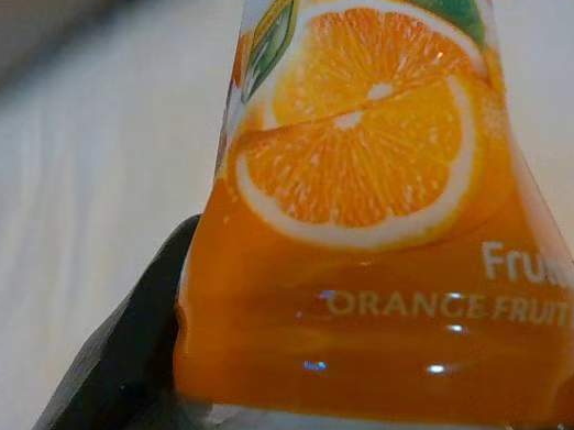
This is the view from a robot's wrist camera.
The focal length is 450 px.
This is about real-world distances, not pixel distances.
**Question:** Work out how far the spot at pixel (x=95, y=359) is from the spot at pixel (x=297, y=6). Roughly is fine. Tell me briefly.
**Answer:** Around 2 inches.

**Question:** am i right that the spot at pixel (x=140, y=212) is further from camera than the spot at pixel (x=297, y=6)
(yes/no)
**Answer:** Yes

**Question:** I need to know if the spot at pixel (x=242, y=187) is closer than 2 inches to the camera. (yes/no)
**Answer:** No

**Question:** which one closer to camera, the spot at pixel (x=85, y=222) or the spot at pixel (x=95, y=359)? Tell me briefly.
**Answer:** Closer: the spot at pixel (x=95, y=359)

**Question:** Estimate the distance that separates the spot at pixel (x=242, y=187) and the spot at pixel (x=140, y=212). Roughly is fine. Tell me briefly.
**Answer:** Roughly 5 inches.

